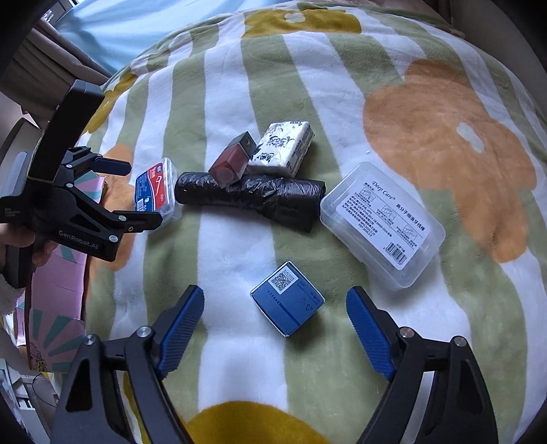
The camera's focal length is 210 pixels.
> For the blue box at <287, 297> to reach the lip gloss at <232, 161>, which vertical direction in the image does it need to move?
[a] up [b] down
a
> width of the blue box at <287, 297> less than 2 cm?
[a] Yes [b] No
b
